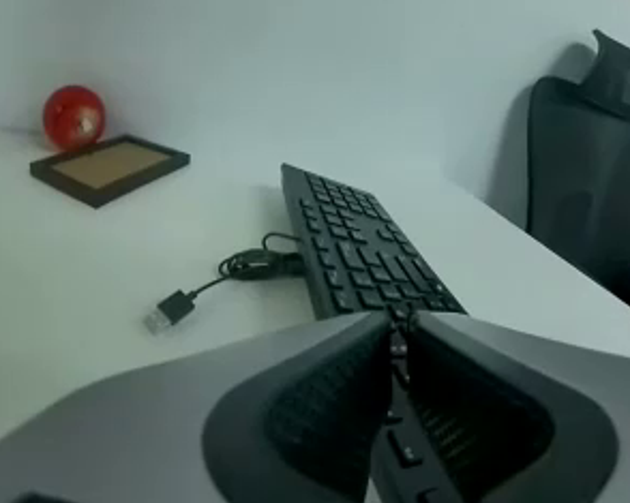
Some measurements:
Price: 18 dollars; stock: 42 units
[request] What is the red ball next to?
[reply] A flat, dark-framed rectangular object
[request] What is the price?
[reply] The price is 18 dollars.
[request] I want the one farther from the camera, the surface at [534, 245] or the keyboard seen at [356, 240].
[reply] The surface at [534, 245], it's more distant.
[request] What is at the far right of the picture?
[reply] A black chair
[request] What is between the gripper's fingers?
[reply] A black keyboard
